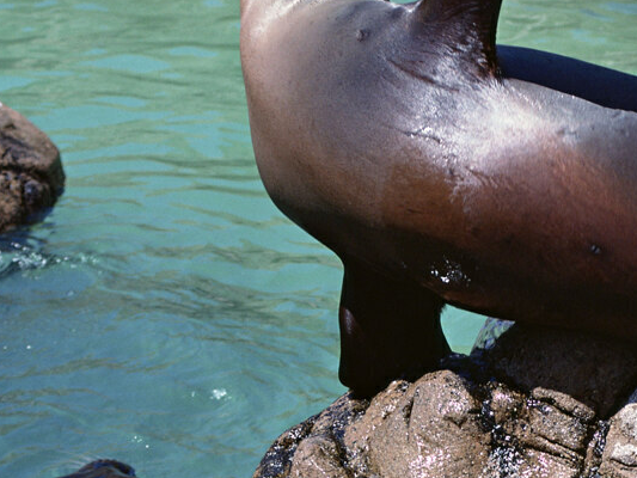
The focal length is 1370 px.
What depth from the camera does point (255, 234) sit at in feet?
19.7

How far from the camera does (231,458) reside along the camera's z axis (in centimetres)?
438

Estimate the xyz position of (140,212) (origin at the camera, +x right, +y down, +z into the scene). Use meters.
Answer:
(-0.79, -0.12, 6.27)

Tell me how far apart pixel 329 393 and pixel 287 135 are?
1.91 metres

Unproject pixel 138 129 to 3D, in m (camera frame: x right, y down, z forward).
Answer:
(-0.94, -0.58, 7.33)

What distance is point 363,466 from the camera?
2.90 meters

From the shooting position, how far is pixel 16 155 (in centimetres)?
606

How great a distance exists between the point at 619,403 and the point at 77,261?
3350mm

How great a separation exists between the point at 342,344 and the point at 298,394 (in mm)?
1625

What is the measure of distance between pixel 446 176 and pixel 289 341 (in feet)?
8.16

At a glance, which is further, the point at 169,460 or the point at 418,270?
the point at 169,460

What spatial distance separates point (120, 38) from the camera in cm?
886

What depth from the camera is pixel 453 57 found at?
8.82 ft

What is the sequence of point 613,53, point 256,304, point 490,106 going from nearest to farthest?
point 490,106 < point 256,304 < point 613,53

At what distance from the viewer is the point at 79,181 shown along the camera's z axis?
6.62 m

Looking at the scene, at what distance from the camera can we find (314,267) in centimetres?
569

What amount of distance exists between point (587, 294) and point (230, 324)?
105 inches

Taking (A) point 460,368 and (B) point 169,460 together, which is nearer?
(A) point 460,368

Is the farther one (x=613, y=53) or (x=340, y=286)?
(x=613, y=53)

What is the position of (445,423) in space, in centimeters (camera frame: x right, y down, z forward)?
(26, 37, 278)

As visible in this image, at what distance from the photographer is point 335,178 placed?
2.81 m

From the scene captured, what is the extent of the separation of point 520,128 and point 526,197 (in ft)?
0.45

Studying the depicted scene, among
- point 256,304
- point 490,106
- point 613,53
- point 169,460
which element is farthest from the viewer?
point 613,53
